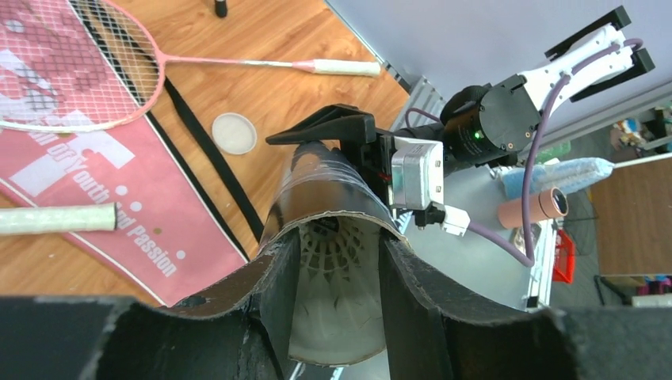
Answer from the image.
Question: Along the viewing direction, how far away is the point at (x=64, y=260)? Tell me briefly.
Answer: About 14.0 inches.

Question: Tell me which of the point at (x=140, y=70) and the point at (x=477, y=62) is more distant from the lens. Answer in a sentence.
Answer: The point at (x=477, y=62) is the farther one.

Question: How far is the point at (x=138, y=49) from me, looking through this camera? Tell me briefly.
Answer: Looks like 18.1 inches.

